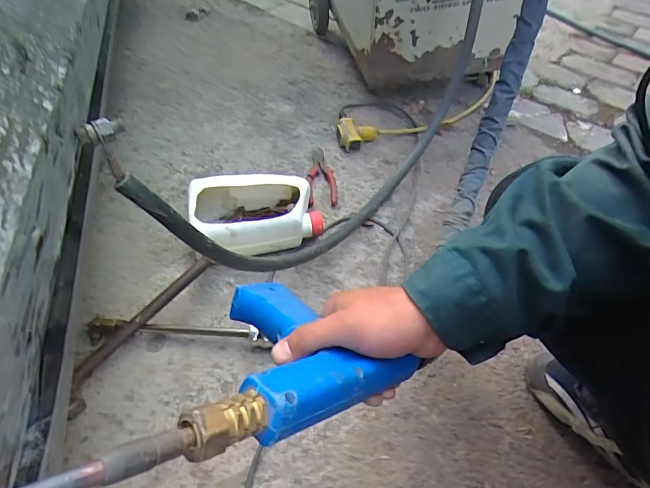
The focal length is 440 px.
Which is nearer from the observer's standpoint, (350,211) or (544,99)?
(350,211)

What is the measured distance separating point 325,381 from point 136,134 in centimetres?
93.1

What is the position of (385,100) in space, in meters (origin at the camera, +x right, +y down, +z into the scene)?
(0.153, -0.361, 1.100)

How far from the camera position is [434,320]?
32.8 centimetres

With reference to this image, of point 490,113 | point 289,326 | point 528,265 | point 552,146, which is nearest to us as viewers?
point 528,265

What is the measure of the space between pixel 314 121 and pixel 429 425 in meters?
0.731

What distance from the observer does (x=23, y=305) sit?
271mm

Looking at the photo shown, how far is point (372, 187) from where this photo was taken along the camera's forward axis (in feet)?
3.008

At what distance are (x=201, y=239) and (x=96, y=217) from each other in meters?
0.441

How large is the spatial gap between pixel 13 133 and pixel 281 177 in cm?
54.9

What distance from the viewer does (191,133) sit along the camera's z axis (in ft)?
3.446

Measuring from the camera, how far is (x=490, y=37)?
3.169 ft

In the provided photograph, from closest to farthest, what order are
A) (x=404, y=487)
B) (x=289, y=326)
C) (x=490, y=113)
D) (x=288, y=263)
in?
(x=289, y=326) → (x=404, y=487) → (x=288, y=263) → (x=490, y=113)

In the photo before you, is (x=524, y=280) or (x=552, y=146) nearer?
(x=524, y=280)

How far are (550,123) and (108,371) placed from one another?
1.078 metres

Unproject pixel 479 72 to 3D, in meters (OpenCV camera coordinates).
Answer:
(0.371, -0.411, 1.048)

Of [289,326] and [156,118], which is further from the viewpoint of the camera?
[156,118]

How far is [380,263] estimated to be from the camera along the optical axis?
2.614ft

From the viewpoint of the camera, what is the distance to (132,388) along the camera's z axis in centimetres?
65.3

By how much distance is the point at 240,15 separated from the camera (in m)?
1.462

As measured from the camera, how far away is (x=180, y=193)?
917 mm

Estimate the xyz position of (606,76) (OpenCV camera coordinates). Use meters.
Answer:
(0.763, -0.455, 1.185)

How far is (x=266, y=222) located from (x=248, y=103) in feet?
1.679
